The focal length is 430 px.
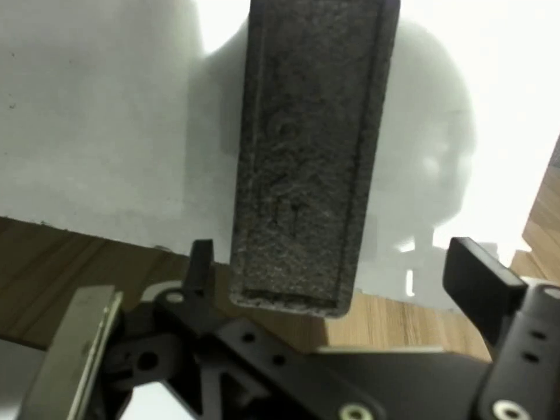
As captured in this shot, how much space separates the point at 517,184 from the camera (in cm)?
17.6

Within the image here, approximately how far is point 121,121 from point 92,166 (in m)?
0.026

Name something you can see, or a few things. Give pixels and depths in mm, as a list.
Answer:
- white desk [86,128]: 189 mm
- dark oblong block [310,163]: 160 mm

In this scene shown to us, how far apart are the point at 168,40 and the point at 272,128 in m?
0.063

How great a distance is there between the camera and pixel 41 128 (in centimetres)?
19.1

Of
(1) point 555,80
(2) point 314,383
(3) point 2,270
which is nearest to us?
(2) point 314,383

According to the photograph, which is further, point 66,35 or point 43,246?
point 43,246

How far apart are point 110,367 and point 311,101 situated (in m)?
0.106

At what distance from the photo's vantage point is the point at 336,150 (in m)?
0.158

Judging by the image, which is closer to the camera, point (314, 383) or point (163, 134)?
point (314, 383)

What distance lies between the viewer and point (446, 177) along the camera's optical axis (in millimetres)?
178

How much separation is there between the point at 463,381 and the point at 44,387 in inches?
3.25

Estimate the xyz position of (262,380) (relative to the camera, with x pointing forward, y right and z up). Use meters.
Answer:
(0.079, -0.003, -0.032)

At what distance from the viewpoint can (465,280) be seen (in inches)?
5.92

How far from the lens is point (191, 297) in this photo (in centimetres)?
11.3

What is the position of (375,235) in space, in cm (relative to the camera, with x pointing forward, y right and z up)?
(18.6, 4.1, -1.1)

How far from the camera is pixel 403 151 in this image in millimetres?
178

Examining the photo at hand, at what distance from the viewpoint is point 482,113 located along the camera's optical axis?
171 mm
